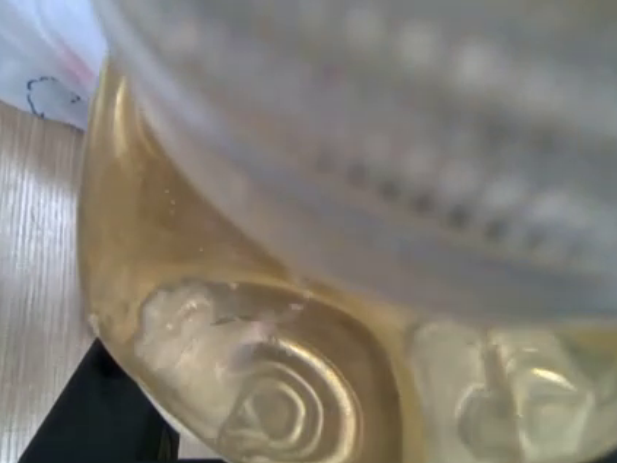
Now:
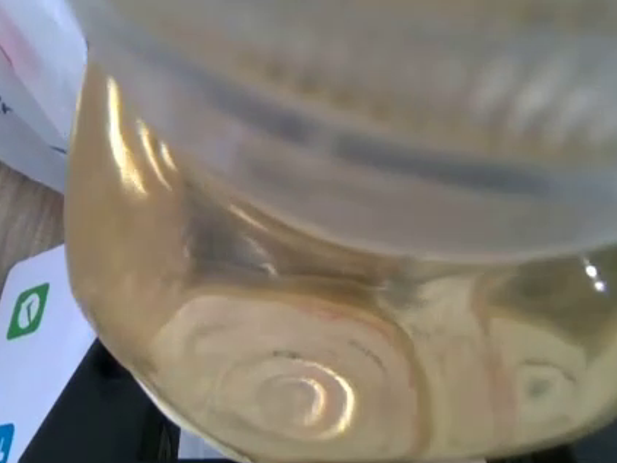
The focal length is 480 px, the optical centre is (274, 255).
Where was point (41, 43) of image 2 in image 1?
[91, 63]
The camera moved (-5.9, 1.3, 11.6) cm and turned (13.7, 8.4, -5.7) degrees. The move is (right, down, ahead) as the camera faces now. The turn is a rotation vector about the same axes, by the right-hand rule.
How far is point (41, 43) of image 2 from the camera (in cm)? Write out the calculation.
Same point in image 1: (91, 63)
Lens distortion: small
Without the rotation = (91, 63) rotated by (-13.7, -8.4, 5.7) degrees = (36, 159)
Parallax in y = 159 - 43 = 116 px
Pixels from centre = 159 - 255 = -96 px
Depth = (focal length * move down - pixels from centre * move ahead) / parallax = (480 * 1.3 - (-96) * 11.6) / 116 = (624 - (-1113.6)) / 116 = 1737.6 / 116 = 15.0 cm
